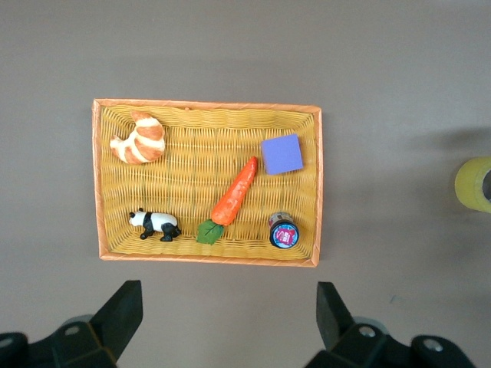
end effector move to the basket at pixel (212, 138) (L/R, U/D, F/B):
Left: 5.9 centimetres, up: 12.0 centimetres and forward: 41.8 centimetres.
